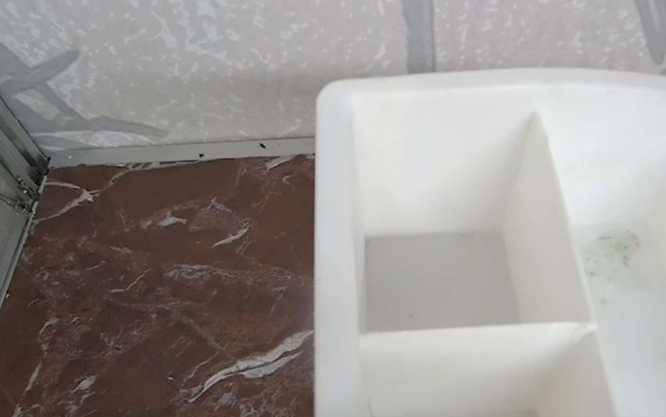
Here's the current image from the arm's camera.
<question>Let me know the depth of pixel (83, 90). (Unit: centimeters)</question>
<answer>50.0 cm.</answer>
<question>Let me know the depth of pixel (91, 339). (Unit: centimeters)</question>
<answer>41.4 cm.</answer>
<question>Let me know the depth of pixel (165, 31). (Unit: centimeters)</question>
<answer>45.5 cm.</answer>
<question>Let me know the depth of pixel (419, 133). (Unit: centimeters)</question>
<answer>17.7 cm.</answer>
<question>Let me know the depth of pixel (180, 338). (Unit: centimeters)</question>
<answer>40.7 cm.</answer>
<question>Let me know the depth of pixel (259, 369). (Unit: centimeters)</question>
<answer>38.6 cm.</answer>
